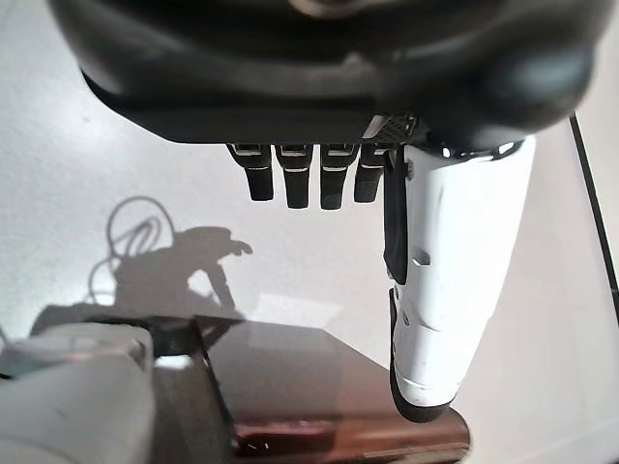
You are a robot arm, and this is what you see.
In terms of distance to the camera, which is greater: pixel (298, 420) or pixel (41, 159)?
pixel (41, 159)

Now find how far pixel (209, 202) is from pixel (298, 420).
471 millimeters

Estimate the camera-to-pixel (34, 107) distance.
522 millimeters

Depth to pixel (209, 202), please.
628 millimeters

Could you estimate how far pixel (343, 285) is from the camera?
734 millimeters

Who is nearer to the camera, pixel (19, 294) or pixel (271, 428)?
pixel (271, 428)

